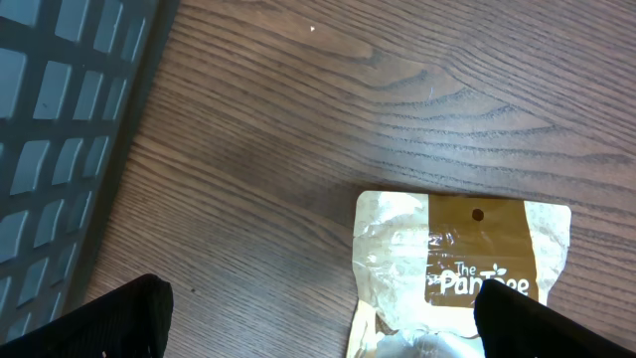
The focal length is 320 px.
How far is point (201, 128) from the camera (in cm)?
23.8
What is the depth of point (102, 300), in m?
0.075
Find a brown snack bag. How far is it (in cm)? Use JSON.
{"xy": [438, 243], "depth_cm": 18.8}
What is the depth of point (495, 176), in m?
0.224
